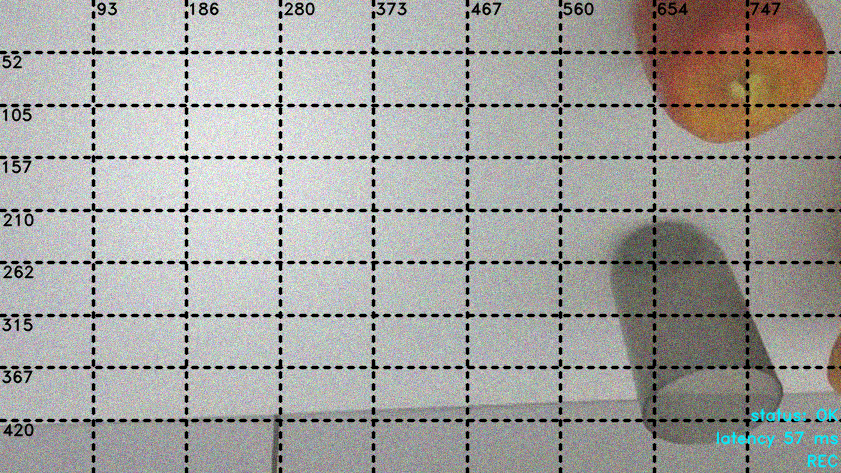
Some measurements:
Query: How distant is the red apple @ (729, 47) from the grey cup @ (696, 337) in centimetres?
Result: 16.5 cm
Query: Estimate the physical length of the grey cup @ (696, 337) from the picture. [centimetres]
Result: 11.1 cm
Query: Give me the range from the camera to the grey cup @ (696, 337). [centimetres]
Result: 49.2 cm
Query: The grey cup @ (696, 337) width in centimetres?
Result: 6.4 cm
